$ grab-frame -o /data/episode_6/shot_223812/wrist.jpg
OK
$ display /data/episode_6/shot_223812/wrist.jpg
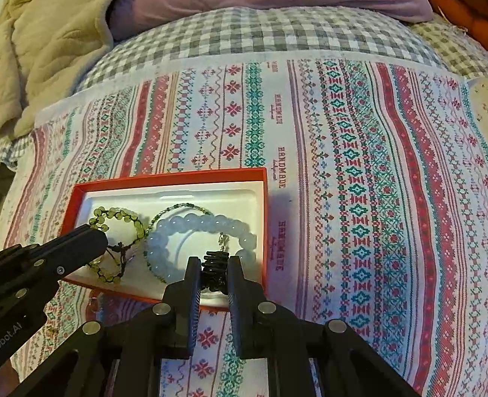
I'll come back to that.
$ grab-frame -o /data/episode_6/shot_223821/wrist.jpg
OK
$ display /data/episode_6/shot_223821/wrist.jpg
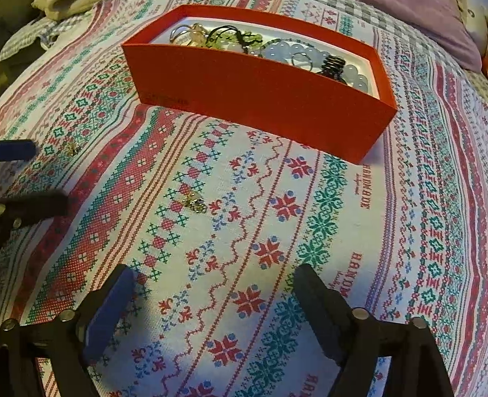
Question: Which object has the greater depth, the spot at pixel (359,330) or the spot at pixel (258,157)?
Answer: The spot at pixel (258,157).

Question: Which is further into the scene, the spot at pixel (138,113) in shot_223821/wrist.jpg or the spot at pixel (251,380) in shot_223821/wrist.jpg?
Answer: The spot at pixel (138,113) in shot_223821/wrist.jpg.

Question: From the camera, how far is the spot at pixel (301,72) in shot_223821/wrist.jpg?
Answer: 0.117 meters.

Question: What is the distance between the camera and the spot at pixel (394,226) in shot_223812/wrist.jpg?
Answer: 0.178 meters.

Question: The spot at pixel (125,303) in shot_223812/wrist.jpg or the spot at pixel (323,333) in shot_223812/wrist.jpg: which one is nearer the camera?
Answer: The spot at pixel (323,333) in shot_223812/wrist.jpg.

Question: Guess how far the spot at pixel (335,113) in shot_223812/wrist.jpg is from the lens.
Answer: 0.240 meters.

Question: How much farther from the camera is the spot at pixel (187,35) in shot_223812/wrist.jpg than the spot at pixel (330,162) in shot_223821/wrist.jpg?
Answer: 0.167 meters.

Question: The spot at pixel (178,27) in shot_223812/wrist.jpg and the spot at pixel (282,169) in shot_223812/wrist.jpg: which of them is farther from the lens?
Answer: The spot at pixel (178,27) in shot_223812/wrist.jpg.

